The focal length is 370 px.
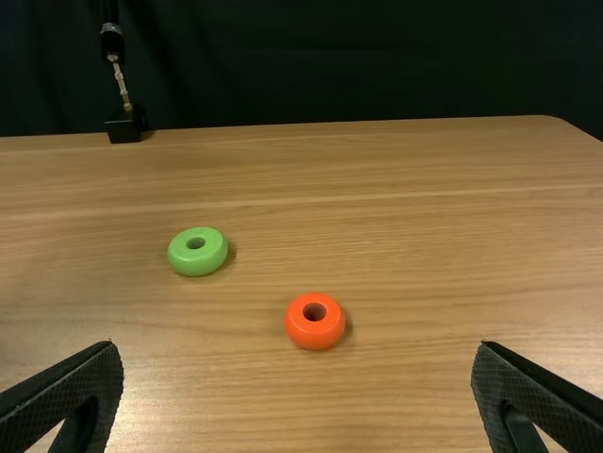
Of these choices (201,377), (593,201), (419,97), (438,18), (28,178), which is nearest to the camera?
(201,377)

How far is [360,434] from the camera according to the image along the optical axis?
21.4 cm

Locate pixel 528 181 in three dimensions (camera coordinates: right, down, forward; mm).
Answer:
(282, -56, 439)

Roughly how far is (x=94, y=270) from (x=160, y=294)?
7.7cm

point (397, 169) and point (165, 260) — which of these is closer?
point (165, 260)

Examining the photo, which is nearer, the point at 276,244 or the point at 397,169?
the point at 276,244

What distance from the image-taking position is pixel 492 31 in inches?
23.93

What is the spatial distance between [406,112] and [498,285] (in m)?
0.47

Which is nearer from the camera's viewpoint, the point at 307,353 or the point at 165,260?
the point at 307,353

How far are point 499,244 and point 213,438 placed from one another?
0.30 metres

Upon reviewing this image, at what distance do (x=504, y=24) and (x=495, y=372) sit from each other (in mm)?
705

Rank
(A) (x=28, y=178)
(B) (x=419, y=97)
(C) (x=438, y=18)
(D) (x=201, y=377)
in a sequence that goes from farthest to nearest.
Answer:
1. (B) (x=419, y=97)
2. (C) (x=438, y=18)
3. (A) (x=28, y=178)
4. (D) (x=201, y=377)

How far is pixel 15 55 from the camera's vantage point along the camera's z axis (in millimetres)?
631

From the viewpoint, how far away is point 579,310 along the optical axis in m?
0.28

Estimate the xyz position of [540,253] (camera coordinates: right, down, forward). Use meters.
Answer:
(0.228, 0.023, 0.337)

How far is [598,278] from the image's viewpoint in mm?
308

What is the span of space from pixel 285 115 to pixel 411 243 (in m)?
0.44

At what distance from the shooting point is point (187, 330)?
0.28 m

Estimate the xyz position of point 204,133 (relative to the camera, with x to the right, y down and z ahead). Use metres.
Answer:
(-0.143, -0.149, 0.578)

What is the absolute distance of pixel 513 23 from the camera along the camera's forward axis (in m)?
0.60

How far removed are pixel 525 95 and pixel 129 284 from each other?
726 mm

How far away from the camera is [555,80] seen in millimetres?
648

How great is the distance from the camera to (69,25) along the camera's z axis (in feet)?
1.98
